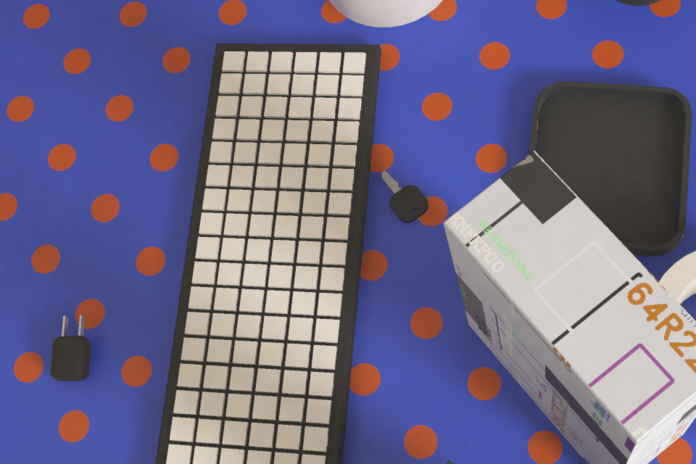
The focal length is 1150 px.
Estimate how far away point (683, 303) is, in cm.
79.2
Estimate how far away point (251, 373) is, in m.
0.81
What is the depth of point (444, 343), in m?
0.81
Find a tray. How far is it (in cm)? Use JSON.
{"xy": [620, 156], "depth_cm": 83.0}
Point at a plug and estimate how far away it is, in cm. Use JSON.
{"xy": [71, 354], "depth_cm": 83.1}
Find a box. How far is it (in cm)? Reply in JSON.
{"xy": [575, 317], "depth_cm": 57.7}
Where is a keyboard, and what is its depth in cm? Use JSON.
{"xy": [273, 258], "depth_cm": 83.2}
